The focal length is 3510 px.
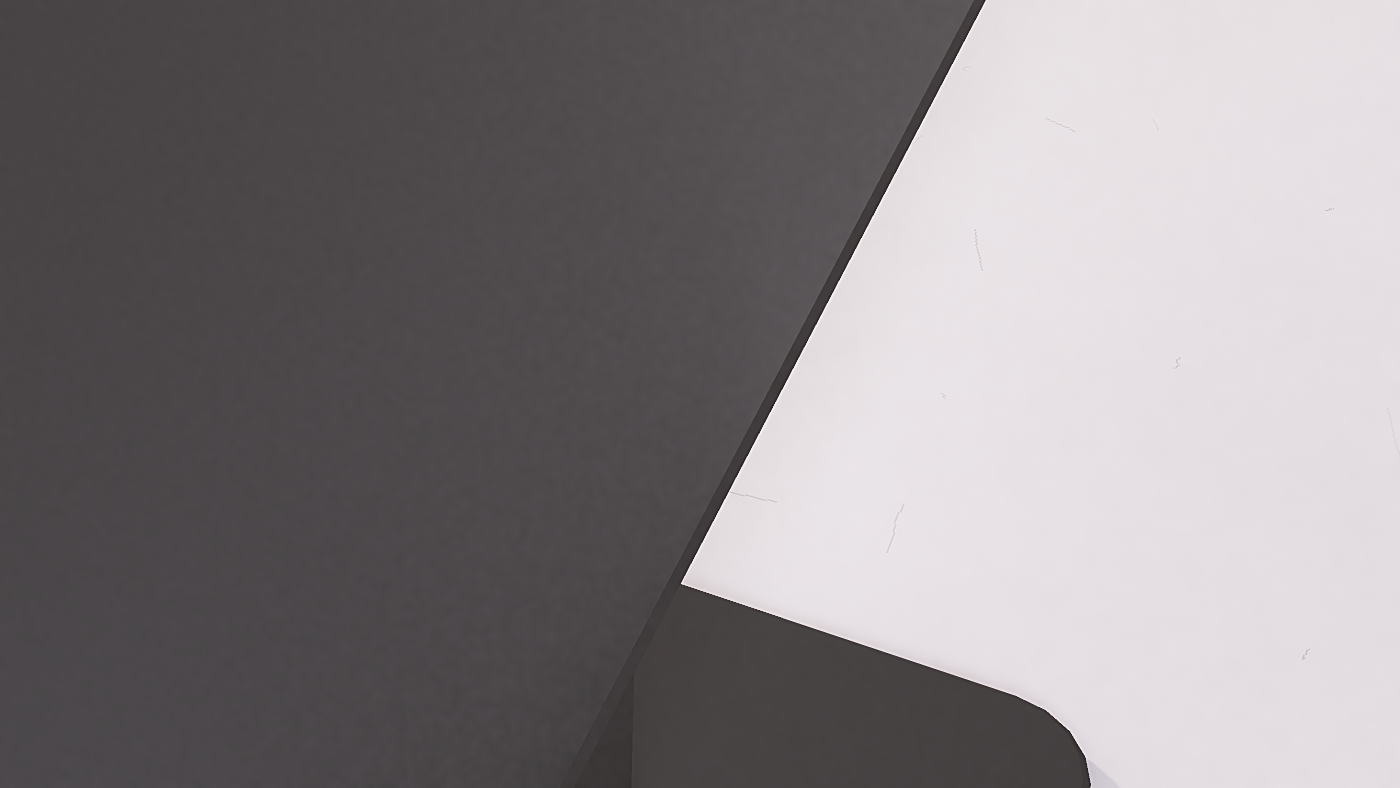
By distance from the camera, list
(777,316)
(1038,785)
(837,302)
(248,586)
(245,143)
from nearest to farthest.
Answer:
(245,143), (248,586), (777,316), (1038,785), (837,302)

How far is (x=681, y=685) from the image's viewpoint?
0.828 metres

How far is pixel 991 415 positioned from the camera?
35.46 inches

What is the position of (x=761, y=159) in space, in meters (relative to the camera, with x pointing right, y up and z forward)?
(0.012, 0.044, 0.663)

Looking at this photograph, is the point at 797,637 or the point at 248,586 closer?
the point at 248,586

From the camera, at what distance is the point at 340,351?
470 millimetres

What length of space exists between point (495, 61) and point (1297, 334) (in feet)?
1.535

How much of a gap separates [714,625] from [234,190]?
43.5cm

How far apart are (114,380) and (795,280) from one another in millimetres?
336

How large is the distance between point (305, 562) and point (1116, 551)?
0.420 m

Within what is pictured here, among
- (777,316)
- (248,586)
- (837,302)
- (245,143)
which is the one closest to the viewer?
(245,143)

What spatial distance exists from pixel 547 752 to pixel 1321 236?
0.376 m

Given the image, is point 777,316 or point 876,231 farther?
point 876,231

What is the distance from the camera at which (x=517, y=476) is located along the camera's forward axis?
1.871 ft

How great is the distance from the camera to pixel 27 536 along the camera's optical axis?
390mm

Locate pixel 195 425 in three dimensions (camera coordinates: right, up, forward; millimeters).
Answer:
(-62, -4, 428)

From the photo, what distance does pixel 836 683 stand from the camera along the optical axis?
830 mm

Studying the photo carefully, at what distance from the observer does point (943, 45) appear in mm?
796

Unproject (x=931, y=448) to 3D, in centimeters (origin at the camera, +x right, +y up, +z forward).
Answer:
(5.9, -1.4, 89.3)

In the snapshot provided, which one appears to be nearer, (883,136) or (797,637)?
(883,136)

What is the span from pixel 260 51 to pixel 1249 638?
19.34 inches

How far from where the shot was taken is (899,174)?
958mm

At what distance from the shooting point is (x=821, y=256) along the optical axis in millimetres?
741
